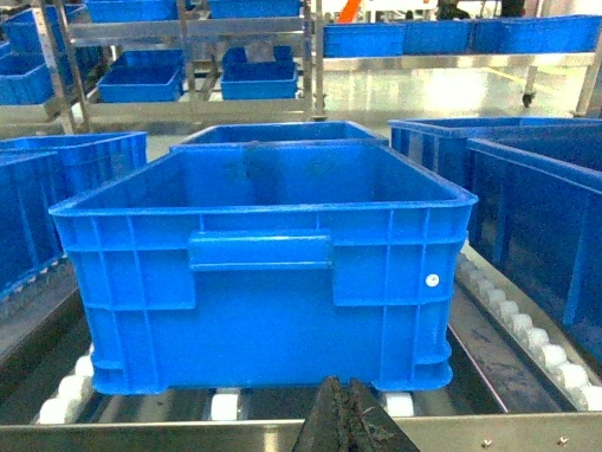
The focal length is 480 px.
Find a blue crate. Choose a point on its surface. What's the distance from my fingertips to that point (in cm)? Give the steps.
Where the fingertips would meet: pixel (334, 397), depth ≈ 10.1 cm
Blue crate: pixel (264, 278), depth ≈ 36.0 cm
Forward = object depth - fingertip depth = 36.0 - 10.1 = 25.9 cm
Right of the fingertips ≈ -3.0 cm
Down from the fingertips ≈ -3.2 cm
Total distance = √(forward² + right² + down²) = √(25.9² + (-3.0)² + (-3.2)²) = 26.3 cm
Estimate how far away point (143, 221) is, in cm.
34.2
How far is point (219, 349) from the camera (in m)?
0.390
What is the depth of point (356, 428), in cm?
8.1
